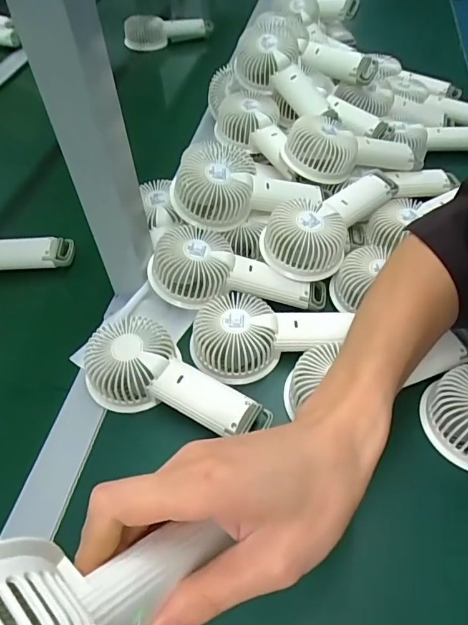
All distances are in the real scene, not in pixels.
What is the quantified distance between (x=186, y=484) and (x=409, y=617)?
0.929 ft

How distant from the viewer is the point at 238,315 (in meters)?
0.412

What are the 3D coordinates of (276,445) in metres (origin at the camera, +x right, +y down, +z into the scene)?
(0.020, 0.064, 0.209)

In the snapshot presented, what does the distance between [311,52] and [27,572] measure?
64.9cm

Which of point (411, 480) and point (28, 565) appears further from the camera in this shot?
point (411, 480)

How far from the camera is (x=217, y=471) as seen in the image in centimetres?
18.5

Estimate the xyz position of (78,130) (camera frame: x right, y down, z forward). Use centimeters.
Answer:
(-11.9, -13.9, 33.6)

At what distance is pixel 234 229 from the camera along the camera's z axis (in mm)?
481

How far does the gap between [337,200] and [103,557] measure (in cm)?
39.4

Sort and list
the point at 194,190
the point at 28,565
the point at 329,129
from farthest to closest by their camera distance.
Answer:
the point at 329,129, the point at 194,190, the point at 28,565

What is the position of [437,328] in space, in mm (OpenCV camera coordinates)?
(144, 11, 309)

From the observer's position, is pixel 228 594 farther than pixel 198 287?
No

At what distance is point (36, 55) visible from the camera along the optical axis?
292mm

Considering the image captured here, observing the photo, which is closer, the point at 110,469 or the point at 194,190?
the point at 110,469

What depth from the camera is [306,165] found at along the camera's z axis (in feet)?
1.640

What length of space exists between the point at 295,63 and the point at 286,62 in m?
0.012

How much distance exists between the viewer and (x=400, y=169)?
54.1cm

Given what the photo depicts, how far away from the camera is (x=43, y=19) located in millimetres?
271

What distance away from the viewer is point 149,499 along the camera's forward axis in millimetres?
176

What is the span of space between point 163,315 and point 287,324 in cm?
13.8

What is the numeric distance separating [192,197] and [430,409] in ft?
0.987

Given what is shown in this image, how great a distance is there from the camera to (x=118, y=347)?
393mm

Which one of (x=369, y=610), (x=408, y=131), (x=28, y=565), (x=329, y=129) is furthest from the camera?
(x=408, y=131)
